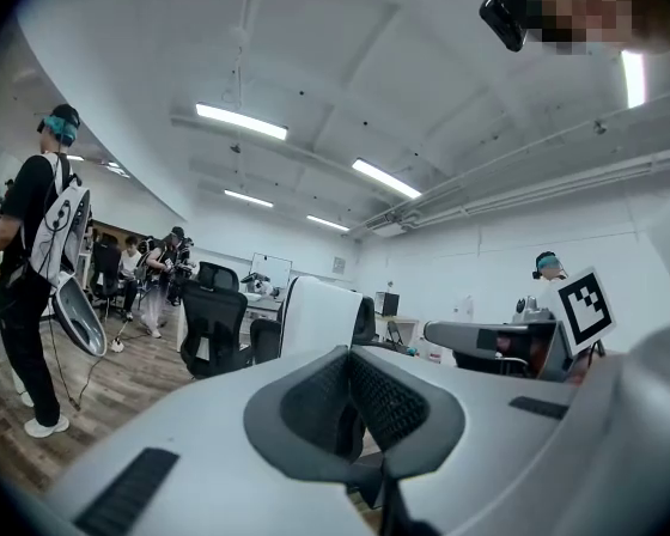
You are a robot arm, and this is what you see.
Report the depth value at the spot at (206, 322). Use m.
1.15
what depth is the spot at (487, 192) at
Use m.
2.53
Guess how far the spot at (397, 148) is from the lens. Use m.
2.76
How far away from the viewer does the spot at (503, 256) sit? Use m.
2.32
The spot at (396, 103) is how far from the spot at (397, 148)? Use m.
0.91
Say how much deeper the spot at (396, 103) sits than the spot at (298, 299). Use m.
1.42
